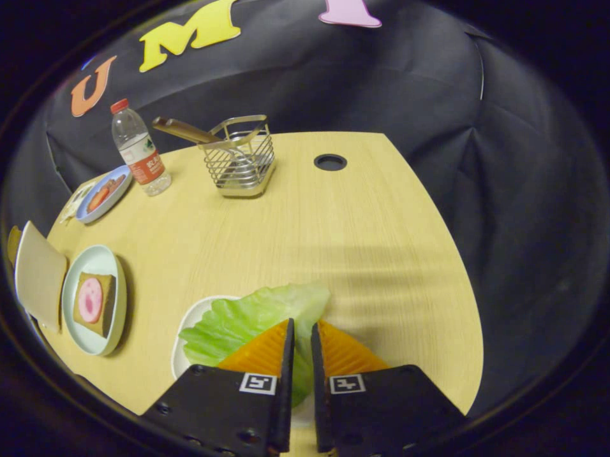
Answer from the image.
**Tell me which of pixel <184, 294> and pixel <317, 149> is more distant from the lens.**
Pixel <317, 149>.

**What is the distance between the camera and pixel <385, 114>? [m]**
0.483 m.

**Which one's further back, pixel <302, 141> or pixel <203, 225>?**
Pixel <302, 141>.

